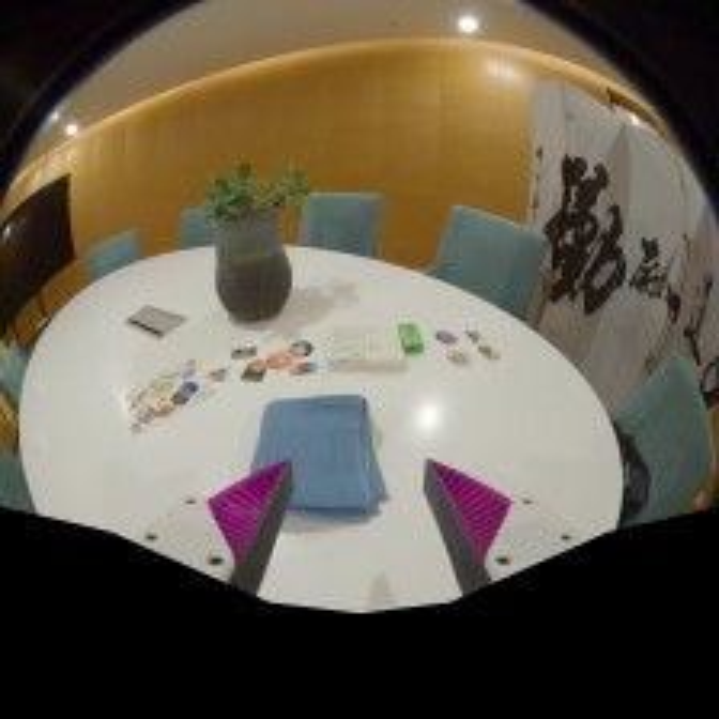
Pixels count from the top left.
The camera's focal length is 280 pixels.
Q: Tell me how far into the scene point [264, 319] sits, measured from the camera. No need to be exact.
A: ~69 centimeters
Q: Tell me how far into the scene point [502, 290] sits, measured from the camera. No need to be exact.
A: ~107 centimeters
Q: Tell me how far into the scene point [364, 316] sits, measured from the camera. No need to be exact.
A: ~72 centimeters
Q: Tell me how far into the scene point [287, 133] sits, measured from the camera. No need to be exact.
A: ~207 centimeters
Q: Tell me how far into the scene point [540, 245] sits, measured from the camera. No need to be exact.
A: ~89 centimeters
